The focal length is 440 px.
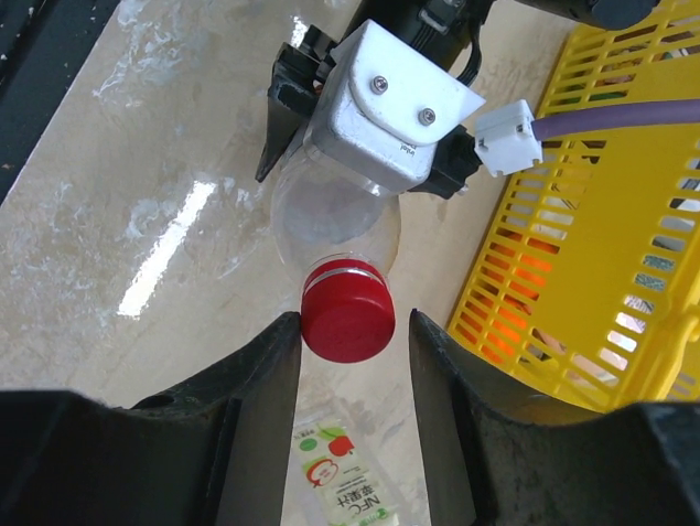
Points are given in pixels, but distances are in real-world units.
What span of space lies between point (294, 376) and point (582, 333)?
0.31 metres

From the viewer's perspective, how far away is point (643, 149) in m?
0.35

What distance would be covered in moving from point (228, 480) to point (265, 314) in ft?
1.15

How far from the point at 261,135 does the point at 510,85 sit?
0.28 metres

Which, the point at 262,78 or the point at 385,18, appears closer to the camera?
the point at 385,18

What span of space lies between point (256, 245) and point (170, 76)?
14.7 centimetres

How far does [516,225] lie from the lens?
1.496 feet

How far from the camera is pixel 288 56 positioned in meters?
0.21

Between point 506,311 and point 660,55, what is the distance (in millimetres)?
263

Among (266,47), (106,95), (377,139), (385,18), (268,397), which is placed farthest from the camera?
(266,47)

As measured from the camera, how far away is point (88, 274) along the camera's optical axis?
0.33 m

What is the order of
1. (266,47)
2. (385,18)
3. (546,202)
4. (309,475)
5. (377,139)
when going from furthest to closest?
1. (546,202)
2. (309,475)
3. (266,47)
4. (385,18)
5. (377,139)

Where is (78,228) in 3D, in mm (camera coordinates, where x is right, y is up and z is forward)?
(-201, 25, 322)

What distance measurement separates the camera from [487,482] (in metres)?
0.06

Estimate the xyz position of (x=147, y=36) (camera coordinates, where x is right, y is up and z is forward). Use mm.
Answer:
(-143, 160, 308)

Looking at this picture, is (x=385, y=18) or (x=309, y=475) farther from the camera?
(x=309, y=475)

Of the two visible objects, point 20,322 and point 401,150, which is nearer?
point 401,150

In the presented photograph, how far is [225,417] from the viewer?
0.07m

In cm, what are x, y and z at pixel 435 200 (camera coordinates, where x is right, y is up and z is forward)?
(9.1, 6.6, 46.0)

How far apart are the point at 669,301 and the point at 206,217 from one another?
35.4 centimetres

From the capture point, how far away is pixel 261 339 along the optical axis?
0.12 metres

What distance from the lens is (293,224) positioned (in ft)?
0.62

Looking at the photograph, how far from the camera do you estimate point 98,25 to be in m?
0.29
